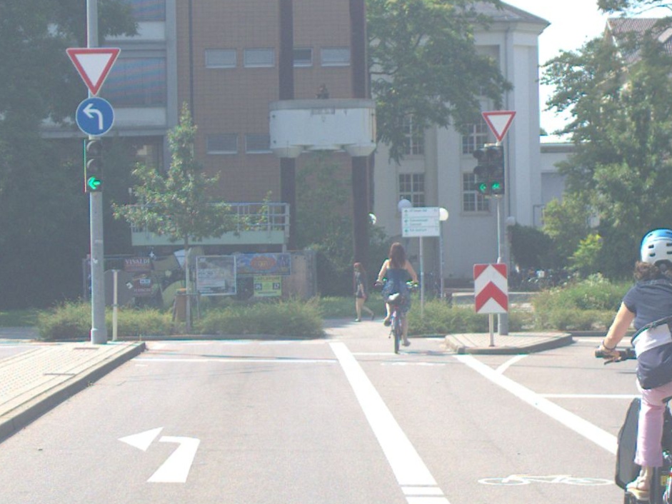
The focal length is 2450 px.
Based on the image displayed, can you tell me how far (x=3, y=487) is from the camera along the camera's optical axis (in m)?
15.5

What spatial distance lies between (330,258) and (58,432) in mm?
56514

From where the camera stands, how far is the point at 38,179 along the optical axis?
77966 mm

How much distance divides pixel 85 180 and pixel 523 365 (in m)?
47.2

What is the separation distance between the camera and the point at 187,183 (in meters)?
65.5

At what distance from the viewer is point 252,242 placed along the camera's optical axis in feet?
250

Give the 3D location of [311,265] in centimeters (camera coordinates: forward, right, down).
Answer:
(7639, -75, 44)

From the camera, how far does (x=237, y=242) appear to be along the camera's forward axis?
7610 cm

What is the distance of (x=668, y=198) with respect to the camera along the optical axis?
62.7 metres

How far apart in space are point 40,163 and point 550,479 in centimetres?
6250

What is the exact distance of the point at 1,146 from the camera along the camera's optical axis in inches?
3014

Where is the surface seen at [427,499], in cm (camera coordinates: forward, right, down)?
(1511, 56, 152)

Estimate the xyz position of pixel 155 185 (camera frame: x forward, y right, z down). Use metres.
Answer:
(76.98, -5.68, -2.10)

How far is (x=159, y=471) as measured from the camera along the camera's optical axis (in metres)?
16.9

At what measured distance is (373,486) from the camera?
52.5 ft
